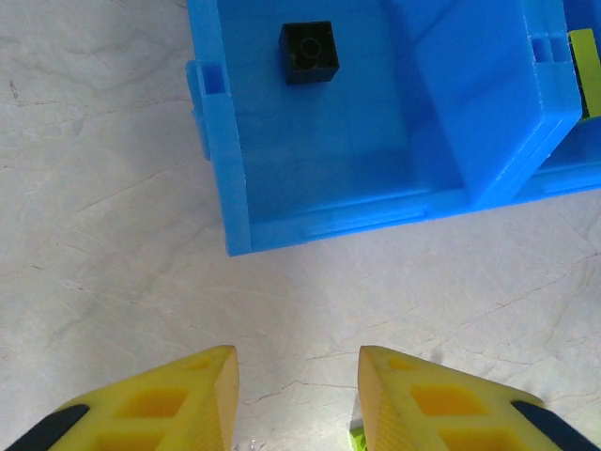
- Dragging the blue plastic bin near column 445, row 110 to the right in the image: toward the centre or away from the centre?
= away from the centre
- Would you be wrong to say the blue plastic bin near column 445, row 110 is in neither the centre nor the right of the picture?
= yes
